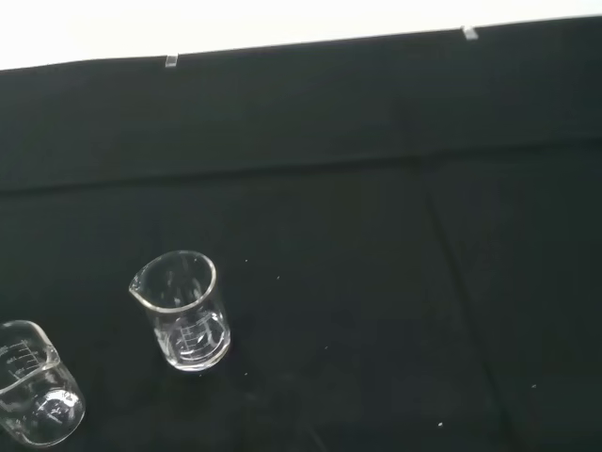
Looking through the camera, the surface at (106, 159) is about 0.780 m away.
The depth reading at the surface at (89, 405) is 0.517 m.
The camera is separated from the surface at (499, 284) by 0.587 m.
